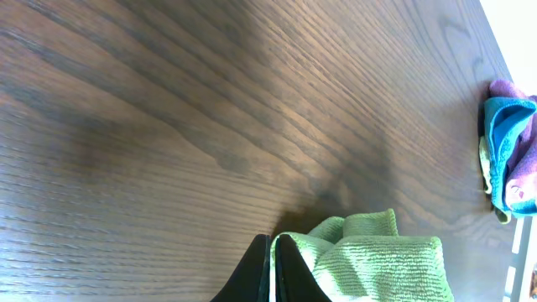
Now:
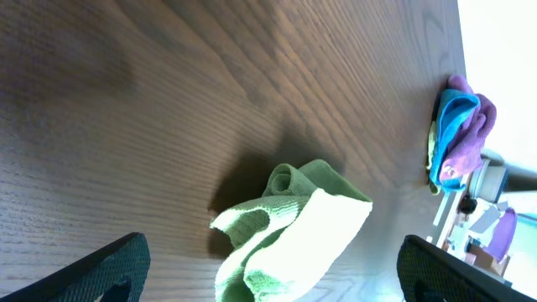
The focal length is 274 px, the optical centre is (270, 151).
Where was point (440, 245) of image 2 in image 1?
[528, 278]
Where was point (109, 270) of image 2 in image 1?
on the gripper
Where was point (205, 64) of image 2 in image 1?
[150, 137]
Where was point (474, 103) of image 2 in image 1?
[531, 109]
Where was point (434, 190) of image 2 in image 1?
[502, 218]
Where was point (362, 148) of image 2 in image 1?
[394, 189]
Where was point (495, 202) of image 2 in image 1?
out of view
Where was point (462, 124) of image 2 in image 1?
[521, 135]
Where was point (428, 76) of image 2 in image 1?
[462, 88]
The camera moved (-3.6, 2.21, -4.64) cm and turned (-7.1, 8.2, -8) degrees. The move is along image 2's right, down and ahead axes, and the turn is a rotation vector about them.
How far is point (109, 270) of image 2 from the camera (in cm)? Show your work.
Same point in image 1: it moves with the camera, so can't triangulate
Depth by eye ≈ 7.4 cm
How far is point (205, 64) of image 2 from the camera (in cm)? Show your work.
Same point in image 1: (150, 137)
Lens distortion: small
Corrected for the turn = (150, 137) rotated by (7.1, -8.2, 8) degrees = (103, 79)
Parallax in x = 103 − 205 = -102 px
Pixels from centre = 103 − 270 = -167 px
Depth = (focal length × move right − pixels from centre × move ahead) ÷ parallax = (274 × (-3.6) − (-167) × (-4.64)) ÷ (-102) = (-986.4 − 774.88) ÷ (-102) = -1761.28 ÷ (-102) = 17.3 cm
